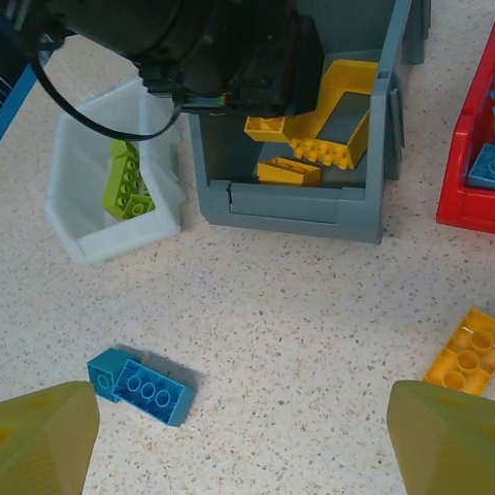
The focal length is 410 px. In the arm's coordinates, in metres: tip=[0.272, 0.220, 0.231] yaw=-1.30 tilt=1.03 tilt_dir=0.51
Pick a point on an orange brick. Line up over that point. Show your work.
Orange brick: at (470, 351)
Going straight down, the gripper lands at: (362, 456)
Gap right in the picture ~ 0.079 m
Gap up in the picture ~ 0.056 m
Picture right, in the arm's axes = (cos(yaw), sin(yaw)) = (cos(-1.30), sin(-1.30)) = (0.267, -0.964)
Picture up, in the arm's axes = (-sin(yaw), cos(yaw)) = (0.964, 0.267)
Move = gap right * picture right + gap up * picture up = 0.079 * (0.267, -0.964) + 0.056 * (0.964, 0.267) = (0.075, -0.061) m
Target = tip + move = (0.272, 0.220) + (0.075, -0.061) = (0.347, 0.159) m
Length of the move = sqrt(0.075**2 + (-0.061)**2) = 0.097 m
Lined up already (within 0.02 m)? 0.097 >= 0.02, so no
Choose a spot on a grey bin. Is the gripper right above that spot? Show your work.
Grey bin: at (295, 207)
Going straight down, the gripper lands at: (362, 456)
Gap right in the picture ~ -0.018 m
Gap up in the picture ~ 0.171 m
Picture right, in the arm's axes = (cos(yaw), sin(yaw)) = (cos(-1.30), sin(-1.30)) = (0.267, -0.964)
Picture up, in the arm's axes = (-sin(yaw), cos(yaw)) = (0.964, 0.267)
Move = gap right * picture right + gap up * picture up = -0.018 * (0.267, -0.964) + 0.171 * (0.964, 0.267) = (0.160, 0.063) m
Target = tip + move = (0.272, 0.220) + (0.160, 0.063) = (0.432, 0.283) m
Length of the move = sqrt(0.160**2 + 0.063**2) = 0.172 m
Lined up (within 0.02 m)? 0.172 >= 0.02, so no
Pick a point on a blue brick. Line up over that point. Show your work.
Blue brick: at (139, 384)
Going straight down, the gripper lands at: (362, 456)
Gap right in the picture ~ -0.167 m
Gap up in the picture ~ 0.057 m
Picture right, in the arm's axes = (cos(yaw), sin(yaw)) = (cos(-1.30), sin(-1.30)) = (0.267, -0.964)
Picture up, in the arm's axes = (-sin(yaw), cos(yaw)) = (0.964, 0.267)
Move = gap right * picture right + gap up * picture up = -0.167 * (0.267, -0.964) + 0.057 * (0.964, 0.267) = (0.010, 0.176) m
Target = tip + move = (0.272, 0.220) + (0.010, 0.176) = (0.282, 0.396) m
Length of the move = sqrt(0.010**2 + 0.176**2) = 0.176 m
Lined up already (within 0.02 m)? 0.176 >= 0.02, so no
